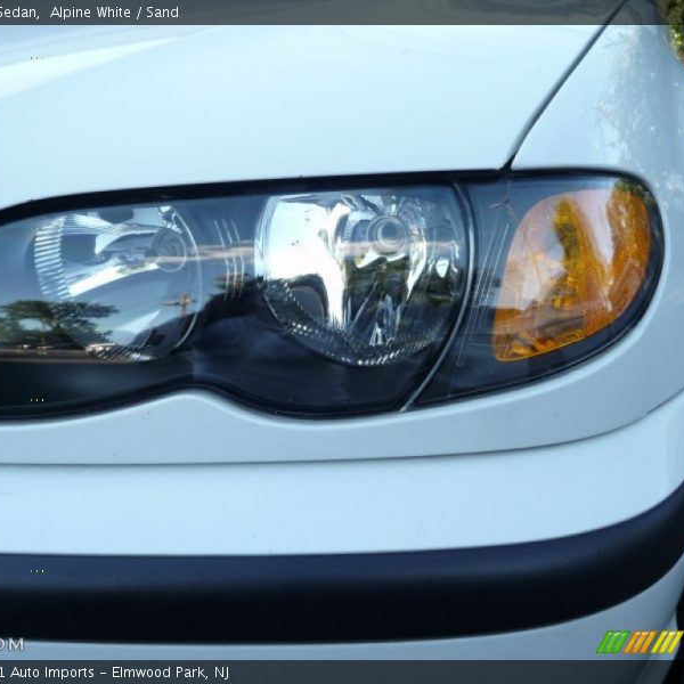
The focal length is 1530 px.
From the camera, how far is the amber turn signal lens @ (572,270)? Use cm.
Somewhere near 111.4 cm.

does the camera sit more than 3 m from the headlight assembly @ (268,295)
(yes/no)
no

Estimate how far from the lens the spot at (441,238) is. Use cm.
It's 110.7 cm away.

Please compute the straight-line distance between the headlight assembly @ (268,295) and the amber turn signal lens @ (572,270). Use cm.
~22.2 cm

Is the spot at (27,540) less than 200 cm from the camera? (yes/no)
yes

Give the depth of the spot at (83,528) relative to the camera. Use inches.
Roughly 42.4 in from the viewpoint.

